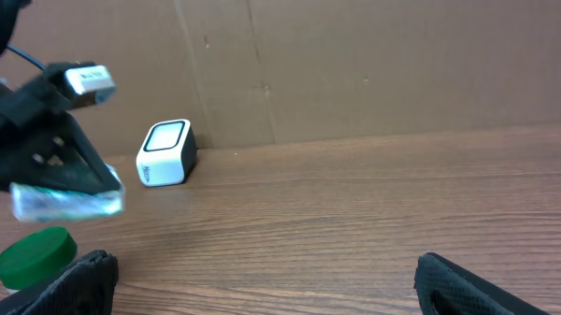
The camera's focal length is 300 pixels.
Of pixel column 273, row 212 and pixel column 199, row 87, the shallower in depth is pixel column 273, row 212.
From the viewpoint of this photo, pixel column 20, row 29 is sixty-seven centimetres away.
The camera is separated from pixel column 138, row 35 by sixty-one centimetres.
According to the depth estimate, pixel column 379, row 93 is fifty-seven centimetres from the camera.
